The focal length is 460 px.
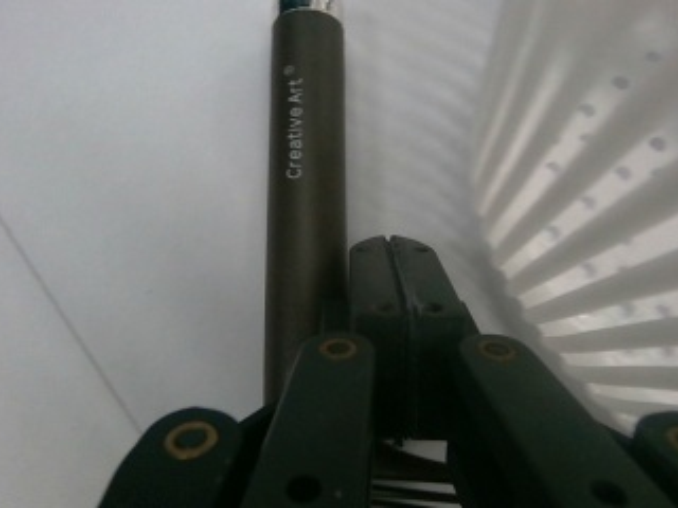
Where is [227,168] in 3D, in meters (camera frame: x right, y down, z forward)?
(-0.030, -0.023, 0.124)

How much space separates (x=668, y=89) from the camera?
0.117m

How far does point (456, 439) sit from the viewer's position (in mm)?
73

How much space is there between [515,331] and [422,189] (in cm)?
4.1

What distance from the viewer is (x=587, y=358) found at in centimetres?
10.6

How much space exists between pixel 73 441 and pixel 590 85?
159 mm

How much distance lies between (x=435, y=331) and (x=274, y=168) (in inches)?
1.79

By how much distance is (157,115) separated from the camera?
0.130 metres

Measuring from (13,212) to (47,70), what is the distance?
44 mm

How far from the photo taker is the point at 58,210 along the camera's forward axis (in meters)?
0.127

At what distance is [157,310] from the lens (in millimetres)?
118

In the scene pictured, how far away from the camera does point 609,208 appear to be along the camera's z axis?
11.3 centimetres

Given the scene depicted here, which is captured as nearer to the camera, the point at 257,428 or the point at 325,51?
the point at 257,428

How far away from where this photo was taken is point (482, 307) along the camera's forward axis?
0.357ft

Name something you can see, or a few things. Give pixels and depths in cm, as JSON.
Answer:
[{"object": "basket wall", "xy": [640, 212], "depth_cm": 11.2}]

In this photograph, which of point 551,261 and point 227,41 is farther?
point 227,41

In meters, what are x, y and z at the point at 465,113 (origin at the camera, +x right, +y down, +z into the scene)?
(0.033, -0.037, 0.120)
